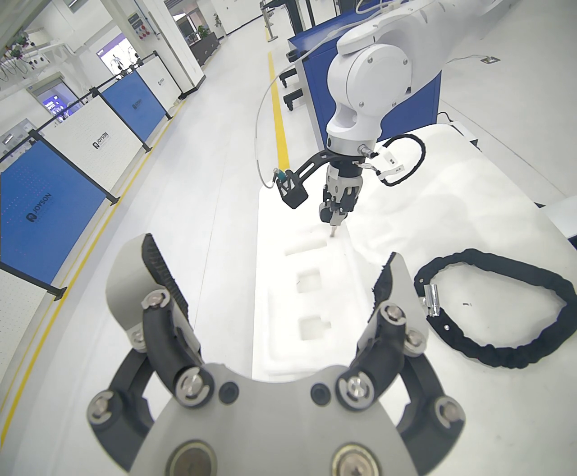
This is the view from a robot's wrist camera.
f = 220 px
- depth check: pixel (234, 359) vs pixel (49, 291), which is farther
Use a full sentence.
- Between pixel (234, 359) and pixel (49, 291), the one lying at greater depth is pixel (49, 291).
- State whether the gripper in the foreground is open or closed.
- The gripper in the foreground is open.
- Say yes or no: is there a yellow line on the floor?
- Yes, there is a yellow line on the floor.
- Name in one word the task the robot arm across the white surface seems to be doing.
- Picking
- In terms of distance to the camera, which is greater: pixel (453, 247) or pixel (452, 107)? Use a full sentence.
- Of pixel (453, 247) and pixel (452, 107), the one with the larger depth is pixel (452, 107).
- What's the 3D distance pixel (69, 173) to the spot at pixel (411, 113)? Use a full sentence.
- The estimated distance from the spot at pixel (411, 113) to pixel (69, 173) is 352.9 cm.
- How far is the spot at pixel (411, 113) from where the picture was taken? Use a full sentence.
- The spot at pixel (411, 113) sits 109.3 cm from the camera.
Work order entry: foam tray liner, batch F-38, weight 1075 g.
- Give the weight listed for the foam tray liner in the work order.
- The listed weight of the foam tray liner is 1075 g.
